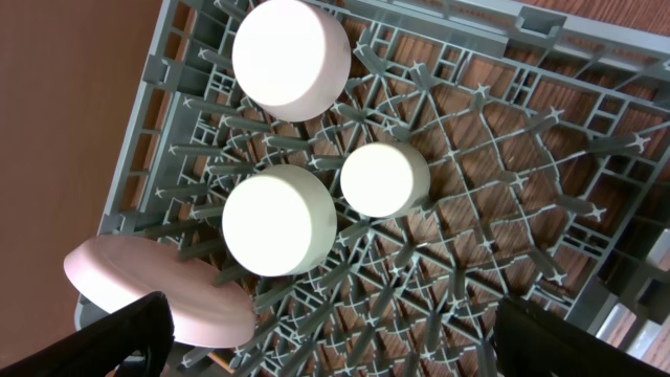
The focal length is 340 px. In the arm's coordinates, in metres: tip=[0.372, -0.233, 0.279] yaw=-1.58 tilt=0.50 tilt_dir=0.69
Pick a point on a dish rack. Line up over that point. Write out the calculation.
Dish rack: at (492, 189)
Spot straight below the gripper: (418, 210)
Error right in the image ≈ 0.068 m
Error up in the image ≈ 0.022 m
Image right, in the arm's axes = (cos(yaw), sin(yaw)) = (cos(-1.58), sin(-1.58)) = (-0.009, -1.000)
Image up, in the arm's axes = (-sin(yaw), cos(yaw)) = (1.000, -0.009)
Move = error right × image right + error up × image up = 0.068 × (-0.009, -1.000) + 0.022 × (1.000, -0.009) = (0.021, -0.068) m
Target = tip + move = (0.372, -0.233) + (0.021, -0.068) = (0.393, -0.301) m
Distance to move = √(0.021² + (-0.068)²) = 0.071 m
Lined up before moving (within 0.02 m)? 0.071 ≥ 0.02, so no
